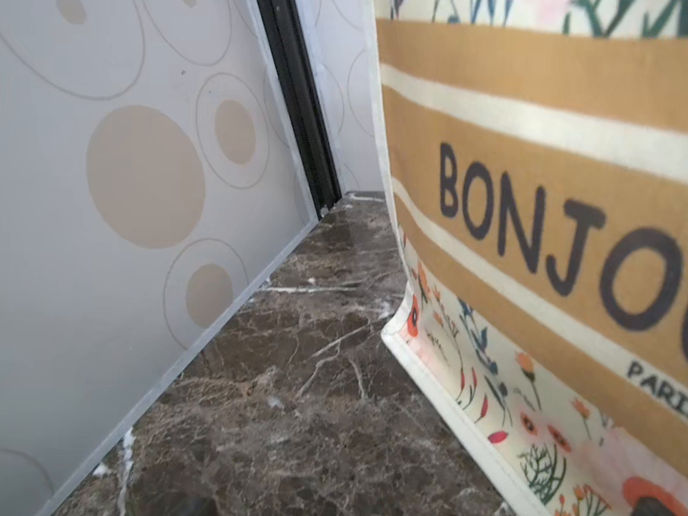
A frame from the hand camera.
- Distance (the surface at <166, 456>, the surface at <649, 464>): 25.1 centimeters.
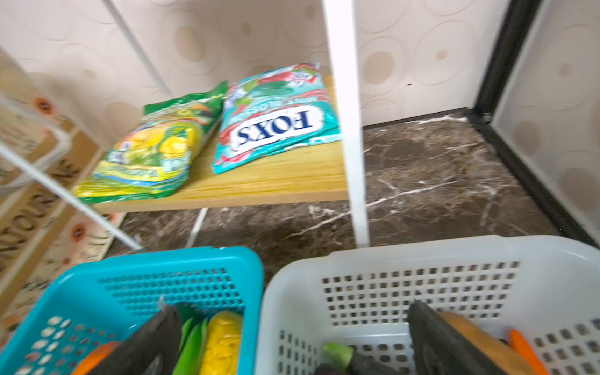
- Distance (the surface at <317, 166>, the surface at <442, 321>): 14.5 centimeters.
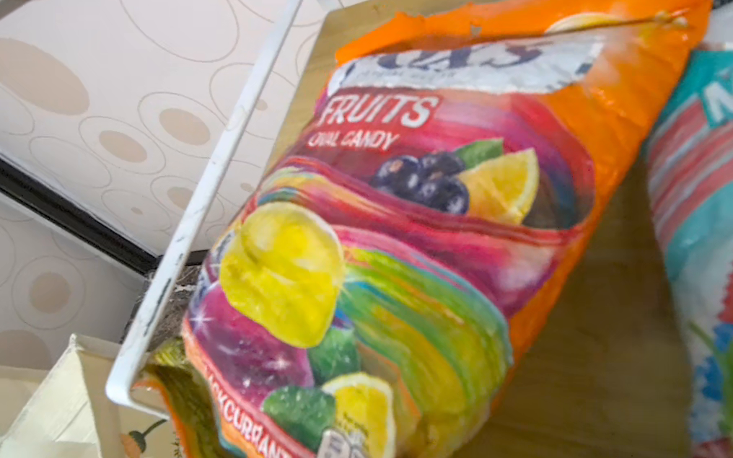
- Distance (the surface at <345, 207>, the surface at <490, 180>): 3.3 centimeters.
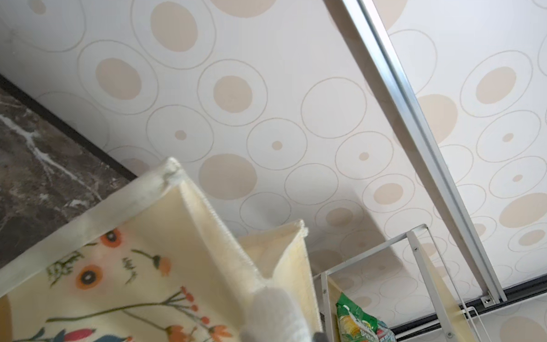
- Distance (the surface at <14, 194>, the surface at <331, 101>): 41.8 centimeters.
